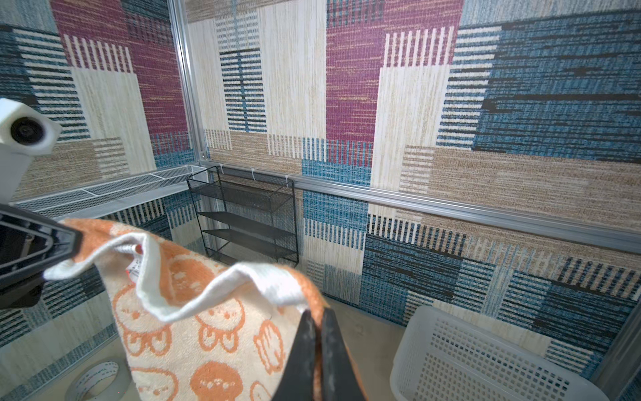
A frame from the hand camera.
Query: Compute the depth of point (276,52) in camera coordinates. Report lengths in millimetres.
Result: 605 millimetres.
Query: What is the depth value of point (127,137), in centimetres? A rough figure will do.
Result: 65 centimetres.
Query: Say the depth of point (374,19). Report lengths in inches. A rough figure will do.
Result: 19 inches.
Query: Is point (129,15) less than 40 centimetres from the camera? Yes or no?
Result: No.
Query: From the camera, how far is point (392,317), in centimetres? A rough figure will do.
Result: 72 centimetres.
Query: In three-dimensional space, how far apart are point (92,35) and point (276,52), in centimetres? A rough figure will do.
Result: 44 centimetres.
